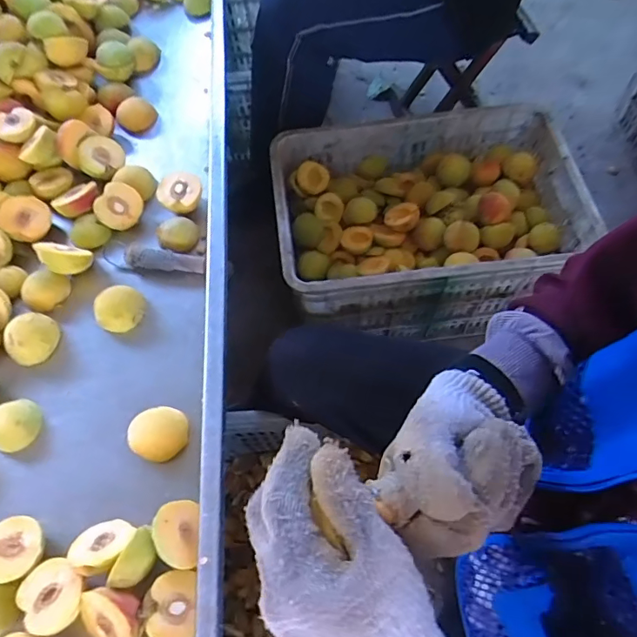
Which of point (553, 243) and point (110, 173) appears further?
point (553, 243)

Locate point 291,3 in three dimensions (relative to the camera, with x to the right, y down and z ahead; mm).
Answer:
(-46, -524, 827)

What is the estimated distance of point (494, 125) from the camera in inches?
37.76

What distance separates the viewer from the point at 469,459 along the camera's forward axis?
0.29 m

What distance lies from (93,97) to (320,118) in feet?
1.78

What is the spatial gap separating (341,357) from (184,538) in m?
0.25

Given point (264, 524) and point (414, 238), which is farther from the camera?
point (414, 238)

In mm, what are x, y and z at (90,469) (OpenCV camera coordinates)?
(-263, 174, 573)

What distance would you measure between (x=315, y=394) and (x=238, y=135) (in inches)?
32.52

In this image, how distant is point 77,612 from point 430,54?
1.04 metres

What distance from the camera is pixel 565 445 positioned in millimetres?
341

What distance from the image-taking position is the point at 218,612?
1.498 ft

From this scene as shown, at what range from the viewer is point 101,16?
0.89m

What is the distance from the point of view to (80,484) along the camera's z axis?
0.57 meters

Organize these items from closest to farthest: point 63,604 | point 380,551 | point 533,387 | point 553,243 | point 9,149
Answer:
point 380,551 → point 533,387 → point 63,604 → point 9,149 → point 553,243

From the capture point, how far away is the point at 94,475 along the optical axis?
1.867ft

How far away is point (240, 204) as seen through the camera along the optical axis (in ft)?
3.69

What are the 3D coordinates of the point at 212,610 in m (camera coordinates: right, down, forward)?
(-0.097, 0.268, 0.457)

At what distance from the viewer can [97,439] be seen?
589mm

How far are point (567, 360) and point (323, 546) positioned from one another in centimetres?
23.0

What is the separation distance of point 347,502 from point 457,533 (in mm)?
70

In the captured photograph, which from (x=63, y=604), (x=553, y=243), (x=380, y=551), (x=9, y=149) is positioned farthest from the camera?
(x=553, y=243)

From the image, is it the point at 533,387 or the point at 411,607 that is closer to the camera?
the point at 411,607
